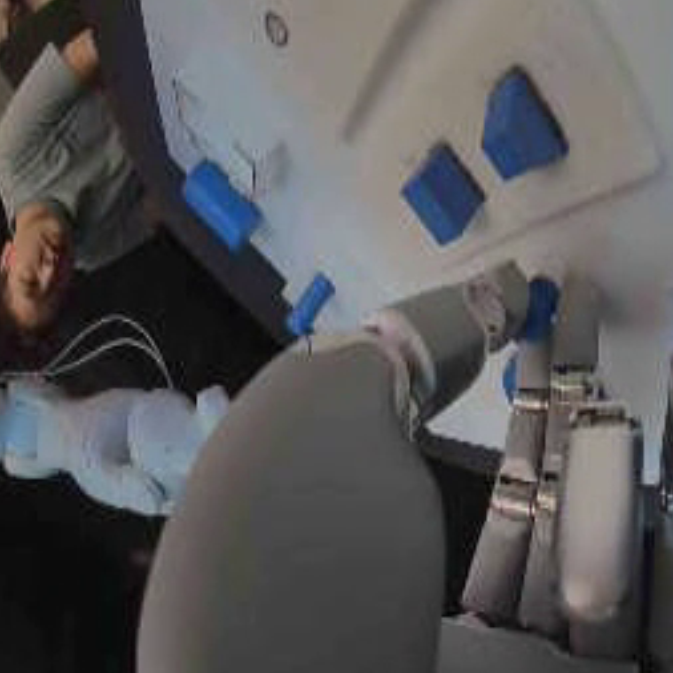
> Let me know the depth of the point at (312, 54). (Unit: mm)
Around 128 millimeters.
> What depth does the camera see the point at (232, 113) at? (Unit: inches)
Around 7.6 inches.
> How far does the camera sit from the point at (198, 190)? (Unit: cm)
Around 28.2 centimeters.
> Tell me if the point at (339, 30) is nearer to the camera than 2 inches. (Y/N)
N.
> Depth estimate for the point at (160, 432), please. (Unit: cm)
Around 39.6 centimeters.
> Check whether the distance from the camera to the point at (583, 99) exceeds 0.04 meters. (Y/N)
Y.
